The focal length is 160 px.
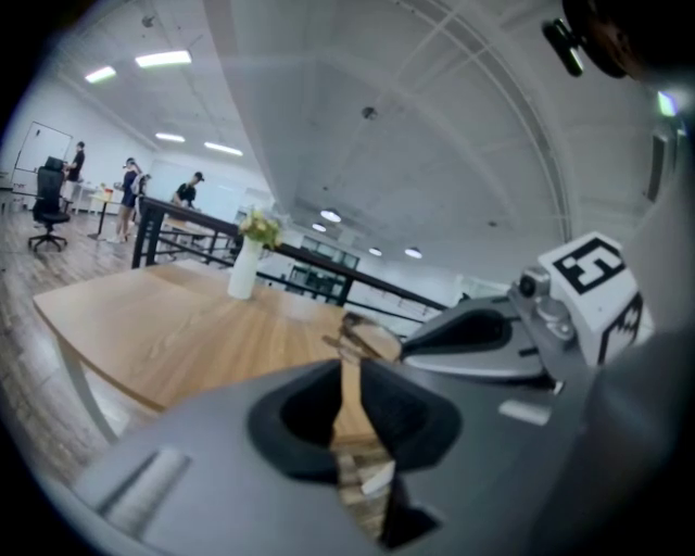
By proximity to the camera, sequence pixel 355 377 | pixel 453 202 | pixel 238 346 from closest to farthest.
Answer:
1. pixel 238 346
2. pixel 355 377
3. pixel 453 202

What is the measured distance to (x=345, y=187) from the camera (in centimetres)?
429.1

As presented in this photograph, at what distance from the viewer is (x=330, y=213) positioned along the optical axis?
469.8cm

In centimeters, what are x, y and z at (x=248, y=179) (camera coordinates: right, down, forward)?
(-300.4, -294.9, 400.4)

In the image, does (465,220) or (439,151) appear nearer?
(439,151)

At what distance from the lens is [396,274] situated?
7.111 metres

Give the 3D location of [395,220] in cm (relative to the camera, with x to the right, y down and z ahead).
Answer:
(164.4, -199.5, 540.6)

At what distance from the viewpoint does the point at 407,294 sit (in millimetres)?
1334

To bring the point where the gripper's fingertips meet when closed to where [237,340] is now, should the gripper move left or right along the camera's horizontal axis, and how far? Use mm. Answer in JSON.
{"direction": "left", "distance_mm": 277}

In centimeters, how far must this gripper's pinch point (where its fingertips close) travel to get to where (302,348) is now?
37.9

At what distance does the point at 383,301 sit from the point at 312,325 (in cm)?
689.0

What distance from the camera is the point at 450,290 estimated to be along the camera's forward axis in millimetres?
5507

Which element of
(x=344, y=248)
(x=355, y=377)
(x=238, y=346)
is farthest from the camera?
(x=344, y=248)

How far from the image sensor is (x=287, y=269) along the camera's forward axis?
268.32 inches

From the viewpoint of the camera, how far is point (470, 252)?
5.224 meters

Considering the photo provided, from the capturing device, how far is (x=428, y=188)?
3.430 metres

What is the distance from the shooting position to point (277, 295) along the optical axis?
769 millimetres

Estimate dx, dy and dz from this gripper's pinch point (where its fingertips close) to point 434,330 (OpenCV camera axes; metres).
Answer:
(0.066, -0.008, 0.018)

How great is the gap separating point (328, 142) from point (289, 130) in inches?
42.77

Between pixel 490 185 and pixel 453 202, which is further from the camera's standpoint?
pixel 453 202

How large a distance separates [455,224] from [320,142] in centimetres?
432.2

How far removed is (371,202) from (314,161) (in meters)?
2.073

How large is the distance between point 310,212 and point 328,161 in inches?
113.66

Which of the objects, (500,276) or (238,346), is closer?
(238,346)

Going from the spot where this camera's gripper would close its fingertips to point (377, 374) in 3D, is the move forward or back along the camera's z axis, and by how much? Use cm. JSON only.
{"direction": "back", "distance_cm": 2.9}

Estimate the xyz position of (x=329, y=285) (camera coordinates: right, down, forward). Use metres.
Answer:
(-0.900, 0.331, 7.654)

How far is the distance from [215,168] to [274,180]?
2.686 metres
